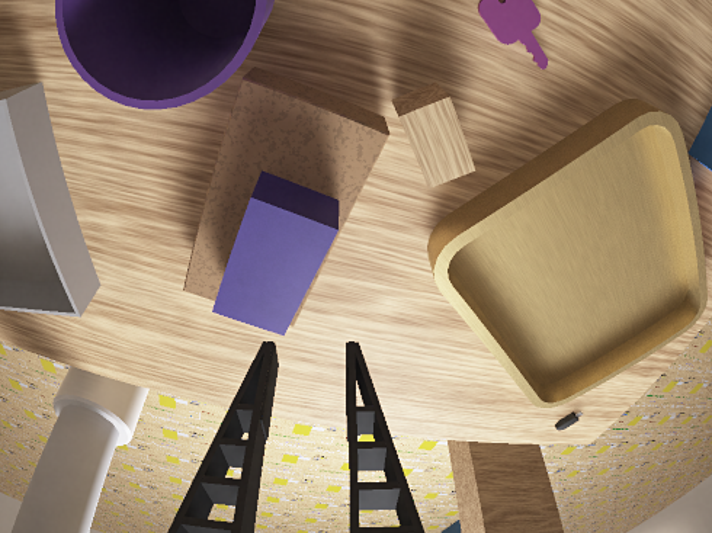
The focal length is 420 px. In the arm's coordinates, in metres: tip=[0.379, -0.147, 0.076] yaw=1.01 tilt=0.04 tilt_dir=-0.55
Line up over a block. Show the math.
Block: pixel (276, 253)
Spot straight below the gripper: (318, 253)
Gap right in the picture ≈ -0.019 m
Gap up in the picture ≈ 0.001 m
Picture right, in the arm's axes = (cos(yaw), sin(yaw)) = (cos(1.01), sin(1.01)) = (0.532, 0.847)
Picture up, in the arm's axes = (-sin(yaw), cos(yaw)) = (-0.847, 0.532)
Move = gap right · picture right + gap up · picture up = -0.019 · (0.532, 0.847) + 0.001 · (-0.847, 0.532) = (-0.011, -0.016) m
New position = tip + move = (0.379, -0.147) + (-0.011, -0.016) = (0.368, -0.163) m
Distance to move = √((-0.011)² + (-0.016)²) = 0.019 m
Lined up before the move (within 0.02 m)? 0.019 < 0.02, so yes
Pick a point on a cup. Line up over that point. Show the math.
Cup: pixel (162, 3)
Spot straight below the gripper: (318, 253)
Gap right in the picture ≈ -0.067 m
Gap up in the picture ≈ 0.110 m
Picture right, in the arm's axes = (cos(yaw), sin(yaw)) = (cos(1.01), sin(1.01)) = (0.532, 0.847)
Picture up, in the arm's axes = (-sin(yaw), cos(yaw)) = (-0.847, 0.532)
Move = gap right · picture right + gap up · picture up = -0.067 · (0.532, 0.847) + 0.110 · (-0.847, 0.532) = (-0.129, 0.002) m
New position = tip + move = (0.379, -0.147) + (-0.129, 0.002) = (0.250, -0.145) m
Distance to move = √((-0.129)² + 0.002²) = 0.129 m
Lined up before the move (within 0.02 m)? 0.129 ≥ 0.02, so no
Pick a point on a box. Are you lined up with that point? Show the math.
Box: pixel (285, 148)
Spot straight below the gripper: (318, 253)
Gap right in the picture ≈ -0.015 m
Gap up in the picture ≈ 0.039 m
Picture right, in the arm's axes = (cos(yaw), sin(yaw)) = (cos(1.01), sin(1.01)) = (0.532, 0.847)
Picture up, in the arm's axes = (-sin(yaw), cos(yaw)) = (-0.847, 0.532)
Move = gap right · picture right + gap up · picture up = -0.015 · (0.532, 0.847) + 0.039 · (-0.847, 0.532) = (-0.041, 0.008) m
New position = tip + move = (0.379, -0.147) + (-0.041, 0.008) = (0.338, -0.139) m
Distance to move = √((-0.041)² + 0.008²) = 0.042 m
Lined up (within 0.02 m)? 0.042 ≥ 0.02, so no
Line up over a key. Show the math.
Key: pixel (513, 18)
Spot straight below the gripper: (318, 253)
Gap right in the picture ≈ 0.094 m
Gap up in the picture ≈ 0.100 m
Picture right, in the arm's axes = (cos(yaw), sin(yaw)) = (cos(1.01), sin(1.01)) = (0.532, 0.847)
Picture up, in the arm's axes = (-sin(yaw), cos(yaw)) = (-0.847, 0.532)
Move = gap right · picture right + gap up · picture up = 0.094 · (0.532, 0.847) + 0.100 · (-0.847, 0.532) = (-0.035, 0.133) m
New position = tip + move = (0.379, -0.147) + (-0.035, 0.133) = (0.344, -0.014) m
Distance to move = √((-0.035)² + 0.133²) = 0.138 m
Lined up before the move (within 0.02 m)? 0.138 ≥ 0.02, so no
